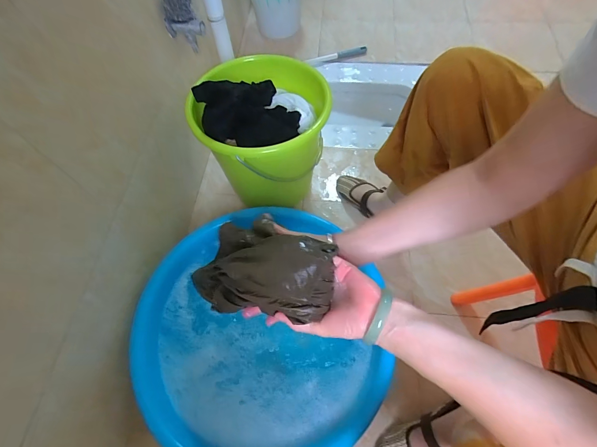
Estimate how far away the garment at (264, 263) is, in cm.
42.4
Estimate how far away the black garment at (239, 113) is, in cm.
66.9
